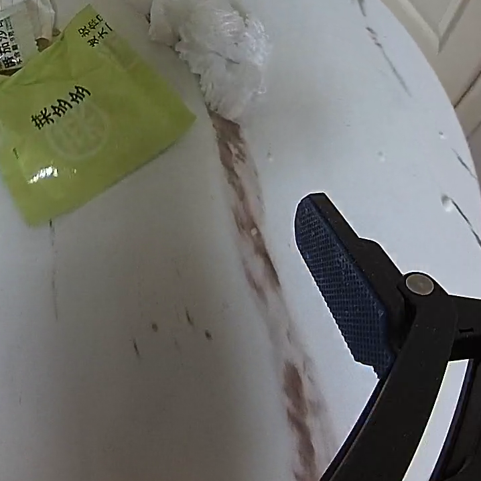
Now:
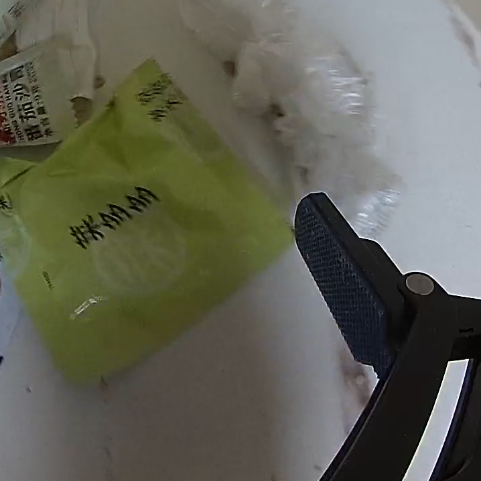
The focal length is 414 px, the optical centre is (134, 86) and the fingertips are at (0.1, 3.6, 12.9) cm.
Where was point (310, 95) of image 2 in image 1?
[199, 23]
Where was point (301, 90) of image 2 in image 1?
[192, 20]
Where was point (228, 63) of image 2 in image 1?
[147, 15]
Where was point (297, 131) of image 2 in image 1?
[190, 50]
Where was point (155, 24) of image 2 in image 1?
out of view
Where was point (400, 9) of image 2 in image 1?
out of view
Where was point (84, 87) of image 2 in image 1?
[45, 33]
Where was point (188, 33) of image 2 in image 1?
out of view
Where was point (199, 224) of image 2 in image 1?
[120, 111]
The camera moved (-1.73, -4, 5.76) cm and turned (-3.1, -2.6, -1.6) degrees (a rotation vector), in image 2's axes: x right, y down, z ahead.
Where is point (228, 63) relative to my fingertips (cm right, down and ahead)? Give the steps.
Same point in image 1: (147, 15)
Lens distortion: small
Corrected for the turn = (147, 15) rotated by (3.1, 2.6, 1.6) degrees = (168, -8)
Shift in y = -8 − 63 = -71 px
Pixels from centre = -8 − 86 = -94 px
Depth = (focal length × move down − pixels from centre × move ahead) / shift = (414 × (-4) − (-94) × 5.76) / (-71) = (-1656 − (-541.44)) / (-71) = -1114.56 / (-71) = 15.7 cm
Right of the camera = (x − centre x) × depth / focal length = (228 − 134) × 15.7 / 414 = 3.6 cm
Down from the camera = (y − centre y) × depth / focal length = (63 − 86) × 15.7 / 414 = -0.9 cm
Offset = (right, down, depth) − fingertips = (3.6, -0.9, 15.7) − (0.1, 3.6, 12.9) = (3.5, -4.5, 2.8) cm
If I closed now, would that point be between the fingertips? no
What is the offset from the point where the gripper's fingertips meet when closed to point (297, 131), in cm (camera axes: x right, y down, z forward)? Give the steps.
Same point in image 1: (190, 50)
Lens distortion: significant, but it mostly cancels in the depth
Corrected for the turn = (190, 50) rotated by (3.1, 2.6, 1.6) degrees = (211, 29)
Shift in y = 29 − 131 = -102 px
Pixels from centre = 29 − 86 = -57 px
Depth = (focal length × move down − pixels from centre × move ahead) / shift = (414 × (-4) − (-57) × 5.76) / (-102) = (-1656 − (-328.32)) / (-102) = -1327.68 / (-102) = 13.0 cm
Right of the camera ≈ 5.4 cm
Down from the camera ≈ 1.5 cm
Offset = (right, down, depth) − fingertips = (5.4, 1.5, 13.0) − (0.1, 3.6, 12.9) = (5.3, -2.1, 0.1) cm
If I closed now, would that point be between the fingertips? no
